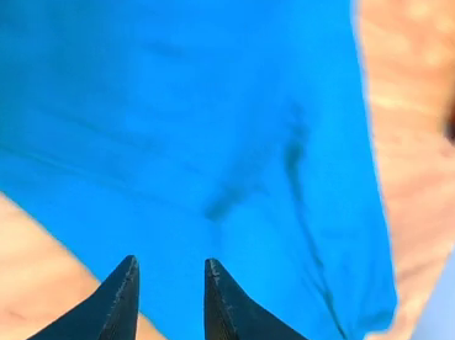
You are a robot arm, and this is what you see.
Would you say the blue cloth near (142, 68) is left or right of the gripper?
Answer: left
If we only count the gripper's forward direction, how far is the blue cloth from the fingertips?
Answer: 9.7 cm
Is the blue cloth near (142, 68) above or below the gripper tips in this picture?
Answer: above
